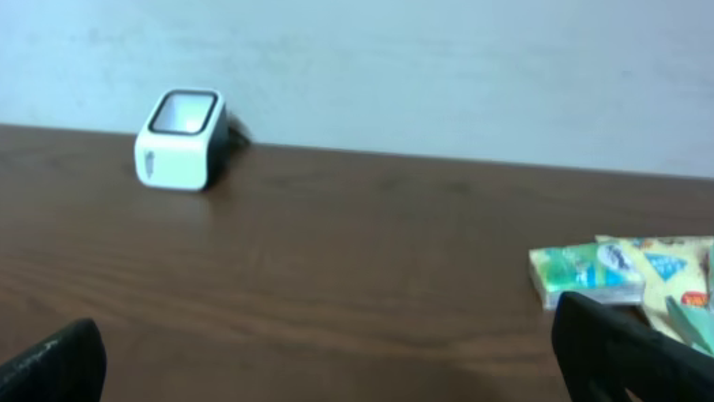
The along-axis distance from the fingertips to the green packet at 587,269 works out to 23 centimetres.
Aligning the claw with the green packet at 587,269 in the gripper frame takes 23 centimetres to the right and 14 centimetres down.
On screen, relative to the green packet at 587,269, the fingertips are lower.
